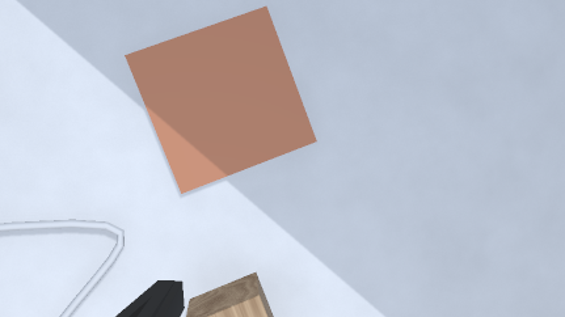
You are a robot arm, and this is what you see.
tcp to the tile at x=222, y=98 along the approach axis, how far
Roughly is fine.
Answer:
~25 centimeters
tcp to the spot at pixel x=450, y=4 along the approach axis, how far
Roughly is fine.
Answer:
~29 centimeters
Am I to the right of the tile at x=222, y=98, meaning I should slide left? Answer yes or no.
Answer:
Yes
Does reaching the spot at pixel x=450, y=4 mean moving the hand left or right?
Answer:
Right
